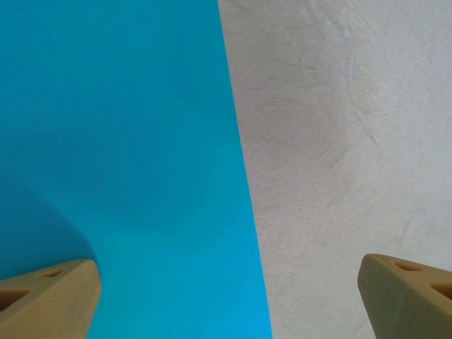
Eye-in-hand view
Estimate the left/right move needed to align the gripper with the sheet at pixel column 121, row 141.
35 millimeters to the left

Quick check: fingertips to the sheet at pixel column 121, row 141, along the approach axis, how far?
Roughly 18 millimeters

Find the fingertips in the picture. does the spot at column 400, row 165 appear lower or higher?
Higher

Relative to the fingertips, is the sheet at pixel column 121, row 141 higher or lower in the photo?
Higher

